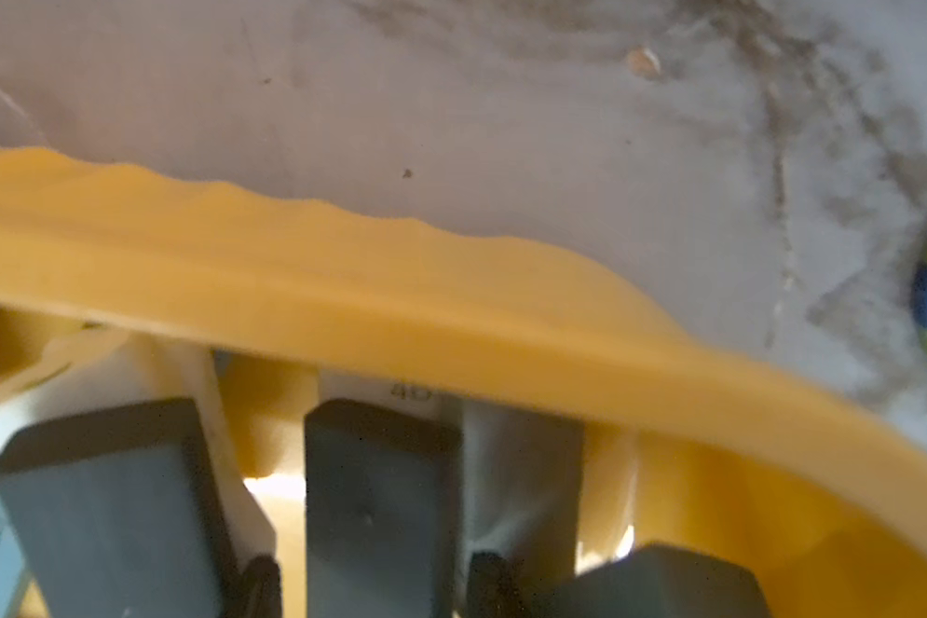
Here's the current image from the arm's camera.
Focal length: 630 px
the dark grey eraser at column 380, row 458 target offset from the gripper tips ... 0 millimetres to the left, then 22 millimetres up, then 3 millimetres forward
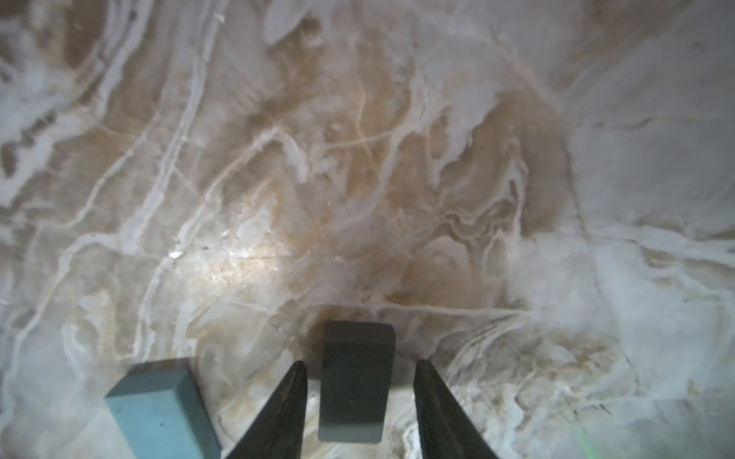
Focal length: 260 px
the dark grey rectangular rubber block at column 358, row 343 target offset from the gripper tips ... 2 millimetres to the left, then 16 millimetres up, then 1 millimetre back
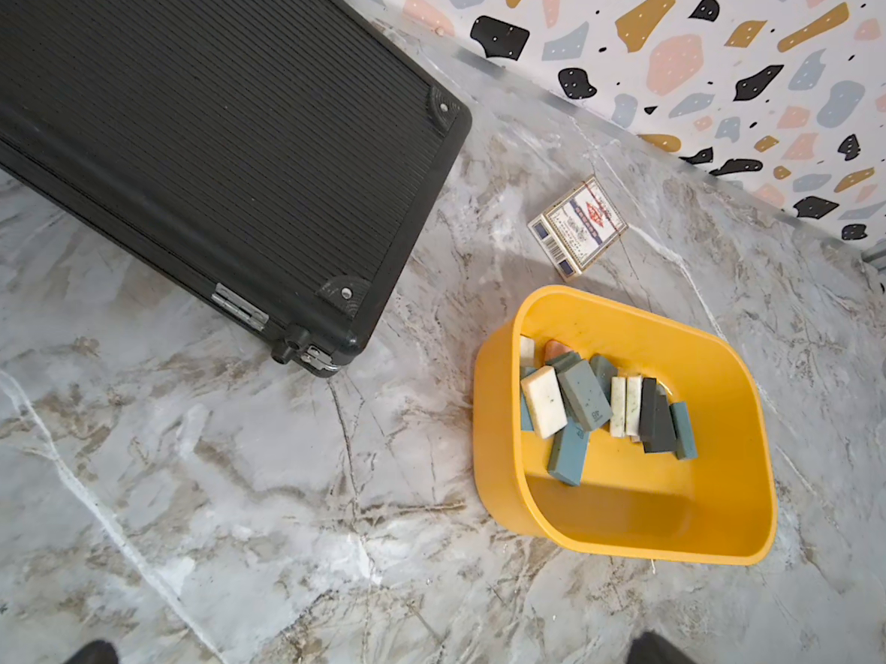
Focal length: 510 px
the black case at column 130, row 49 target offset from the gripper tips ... 129 millimetres to the left, then 111 millimetres up, then 248 millimetres forward
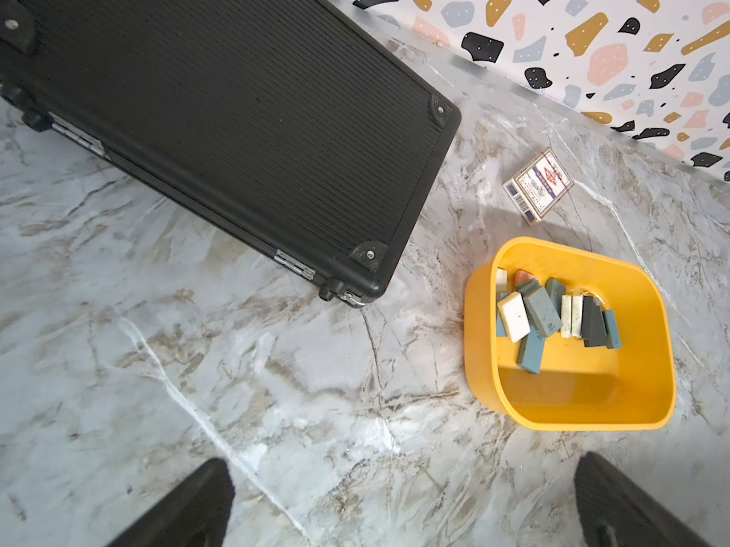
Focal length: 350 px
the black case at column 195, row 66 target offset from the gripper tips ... 149 millimetres to the left, then 102 millimetres up, then 222 millimetres forward
